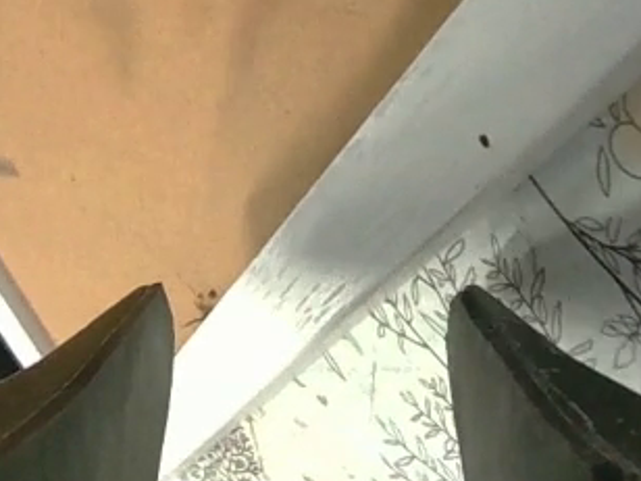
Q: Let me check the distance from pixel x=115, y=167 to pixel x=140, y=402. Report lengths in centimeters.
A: About 7.7 cm.
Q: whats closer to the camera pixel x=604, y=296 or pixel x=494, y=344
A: Pixel x=494, y=344.
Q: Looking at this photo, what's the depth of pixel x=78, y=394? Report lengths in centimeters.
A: About 9.6 cm.
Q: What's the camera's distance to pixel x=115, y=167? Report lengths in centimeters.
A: About 19.0 cm.
